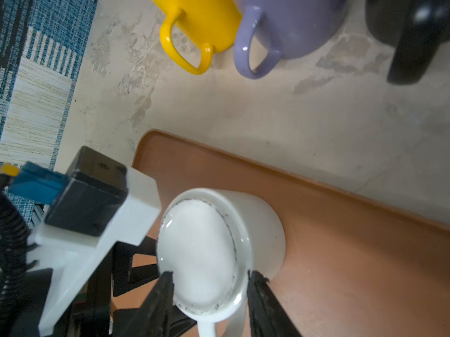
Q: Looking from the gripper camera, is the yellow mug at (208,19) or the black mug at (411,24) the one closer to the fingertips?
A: The black mug.
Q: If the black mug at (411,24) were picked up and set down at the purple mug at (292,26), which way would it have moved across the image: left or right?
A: Left.
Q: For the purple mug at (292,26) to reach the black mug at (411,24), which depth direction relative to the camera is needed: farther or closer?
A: Closer.
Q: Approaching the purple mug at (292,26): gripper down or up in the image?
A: Up.
